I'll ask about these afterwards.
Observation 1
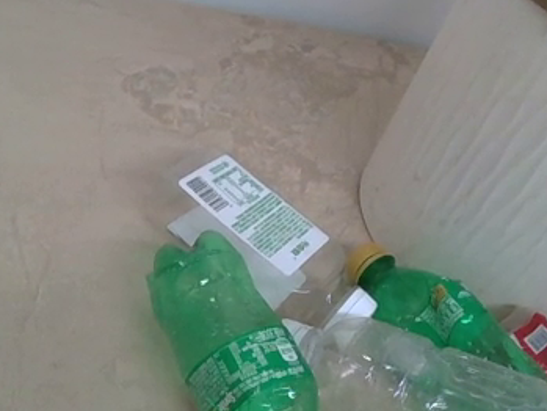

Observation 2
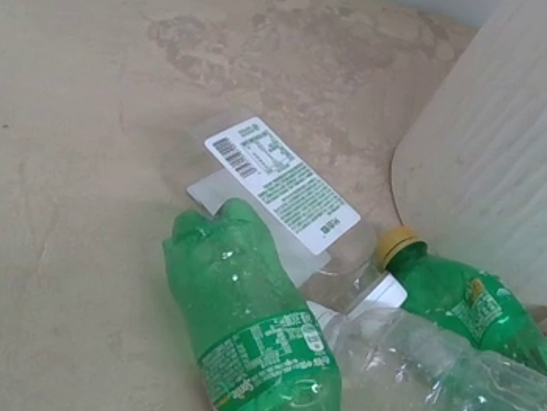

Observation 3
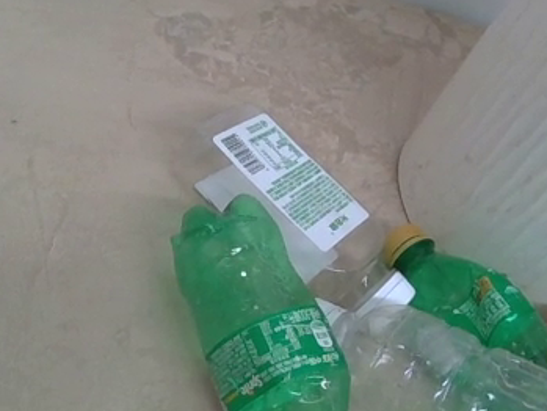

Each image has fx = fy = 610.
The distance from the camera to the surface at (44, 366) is 27.8 cm.
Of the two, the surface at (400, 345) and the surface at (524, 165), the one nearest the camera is the surface at (400, 345).
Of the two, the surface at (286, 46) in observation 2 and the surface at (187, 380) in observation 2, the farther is the surface at (286, 46) in observation 2.
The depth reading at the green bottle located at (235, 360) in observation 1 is 29.6 cm.
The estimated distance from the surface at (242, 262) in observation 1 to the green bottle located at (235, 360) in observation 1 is 6.3 cm.
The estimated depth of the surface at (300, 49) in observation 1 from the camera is 64.0 cm.
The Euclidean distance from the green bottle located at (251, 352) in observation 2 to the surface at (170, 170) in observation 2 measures 15.7 cm.
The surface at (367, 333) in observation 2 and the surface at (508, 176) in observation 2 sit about 13.5 cm from each other.
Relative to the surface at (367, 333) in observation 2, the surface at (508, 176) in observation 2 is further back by 5.7 cm.
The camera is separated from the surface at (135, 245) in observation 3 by 33.8 cm.
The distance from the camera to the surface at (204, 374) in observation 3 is 30.9 cm.
